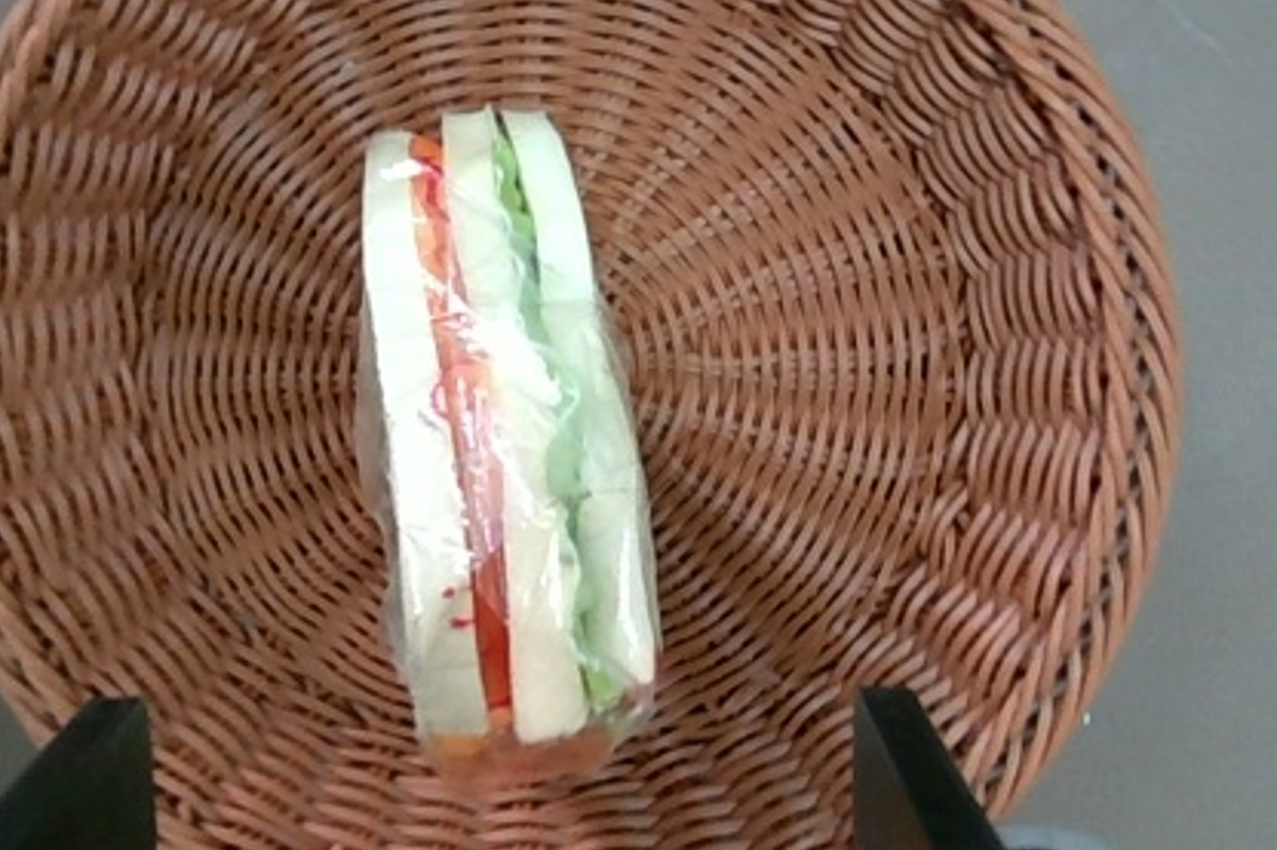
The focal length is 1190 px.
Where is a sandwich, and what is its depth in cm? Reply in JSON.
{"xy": [508, 455], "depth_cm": 22.9}
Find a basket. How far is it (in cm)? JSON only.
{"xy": [882, 69], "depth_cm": 29.6}
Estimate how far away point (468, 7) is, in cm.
30.8
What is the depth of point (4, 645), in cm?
28.8
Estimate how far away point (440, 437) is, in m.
0.233
